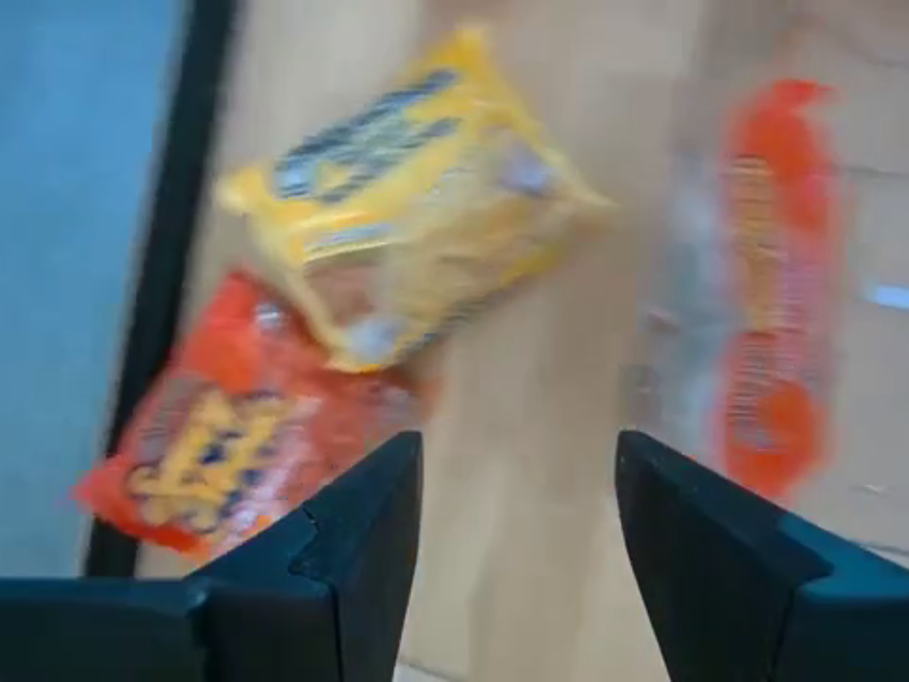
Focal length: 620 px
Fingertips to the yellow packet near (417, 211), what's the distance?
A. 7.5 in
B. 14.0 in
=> A.
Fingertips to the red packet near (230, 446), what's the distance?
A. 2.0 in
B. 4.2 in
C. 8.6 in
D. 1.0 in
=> C.
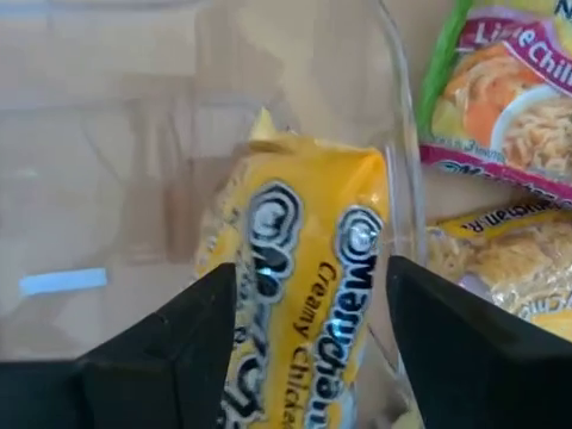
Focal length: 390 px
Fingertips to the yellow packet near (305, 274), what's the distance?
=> 0.5 in.
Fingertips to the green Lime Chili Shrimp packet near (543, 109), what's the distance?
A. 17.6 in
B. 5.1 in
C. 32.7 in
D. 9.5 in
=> B.
